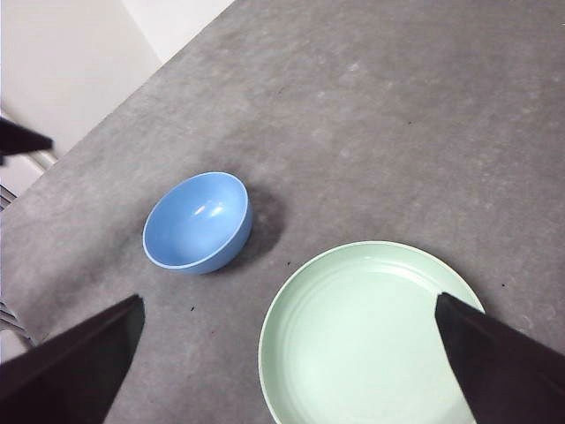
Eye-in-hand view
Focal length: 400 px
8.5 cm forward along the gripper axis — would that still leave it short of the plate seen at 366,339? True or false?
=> true
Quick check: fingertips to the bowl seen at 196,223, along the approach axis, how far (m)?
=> 0.373 m
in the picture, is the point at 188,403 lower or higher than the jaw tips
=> lower
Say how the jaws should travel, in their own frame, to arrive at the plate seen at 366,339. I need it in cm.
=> right: 7.0 cm / down: 17.0 cm / forward: 19.3 cm
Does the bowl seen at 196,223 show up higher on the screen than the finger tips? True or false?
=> true
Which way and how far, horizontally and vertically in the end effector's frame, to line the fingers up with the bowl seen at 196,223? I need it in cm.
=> left: 12.2 cm / down: 13.2 cm
